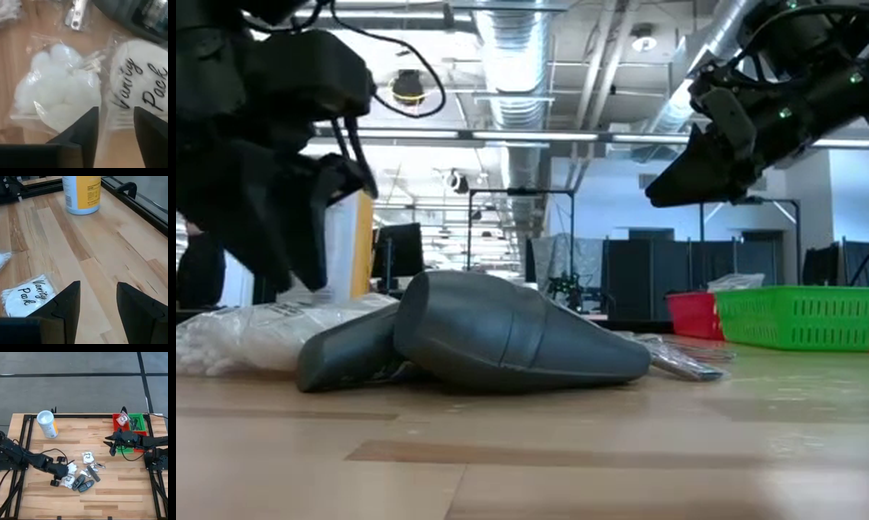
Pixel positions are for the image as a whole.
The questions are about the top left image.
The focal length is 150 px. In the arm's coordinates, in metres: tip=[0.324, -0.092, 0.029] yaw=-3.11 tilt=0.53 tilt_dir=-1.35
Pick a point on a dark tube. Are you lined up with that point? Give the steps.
Dark tube: pixel (155, 17)
Spot straight below the gripper: (119, 111)
Offset right in the image ≈ 0.031 m
Offset up in the image ≈ 0.077 m
Image right, in the arm's axes = (cos(yaw), sin(yaw)) = (cos(-3.11), sin(-3.11)) = (-1.000, -0.032)
Image up, in the arm's axes = (-sin(yaw), cos(yaw)) = (0.032, -1.000)
Move = offset right × image right + offset up × image up = 0.031 × (-1.000, -0.032) + 0.077 × (0.032, -1.000) = (-0.029, -0.078) m
Target = tip + move = (0.324, -0.092) + (-0.029, -0.078) = (0.295, -0.170) m
Length of the move = √((-0.029)² + (-0.078)²) = 0.083 m
Lined up (within 0.02 m)? 0.083 ≥ 0.02, so no
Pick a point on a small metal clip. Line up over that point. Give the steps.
Small metal clip: pixel (77, 13)
Spot straight below the gripper: (119, 111)
Offset right in the image ≈ -0.043 m
Offset up in the image ≈ 0.101 m
Image right, in the arm's axes = (cos(yaw), sin(yaw)) = (cos(-3.11), sin(-3.11)) = (-1.000, -0.032)
Image up, in the arm's axes = (-sin(yaw), cos(yaw)) = (0.032, -1.000)
Move = offset right × image right + offset up × image up = -0.043 × (-1.000, -0.032) + 0.101 × (0.032, -1.000) = (0.046, -0.100) m
Target = tip + move = (0.324, -0.092) + (0.046, -0.100) = (0.370, -0.192) m
Length of the move = √(0.046² + (-0.100)²) = 0.110 m
Lined up to begin with (within 0.02 m)? 0.110 ≥ 0.02, so no
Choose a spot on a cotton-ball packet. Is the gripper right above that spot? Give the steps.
Cotton-ball packet: pixel (55, 93)
Spot straight below the gripper: (119, 111)
Offset right in the image ≈ -0.052 m
Offset up in the image ≈ 0.015 m
Image right, in the arm's axes = (cos(yaw), sin(yaw)) = (cos(-3.11), sin(-3.11)) = (-1.000, -0.032)
Image up, in the arm's axes = (-sin(yaw), cos(yaw)) = (0.032, -1.000)
Move = offset right × image right + offset up × image up = -0.052 × (-1.000, -0.032) + 0.015 × (0.032, -1.000) = (0.052, -0.013) m
Target = tip + move = (0.324, -0.092) + (0.052, -0.013) = (0.376, -0.105) m
Length of the move = √(0.052² + (-0.013)²) = 0.054 m
Lined up (within 0.02 m)? 0.054 ≥ 0.02, so no
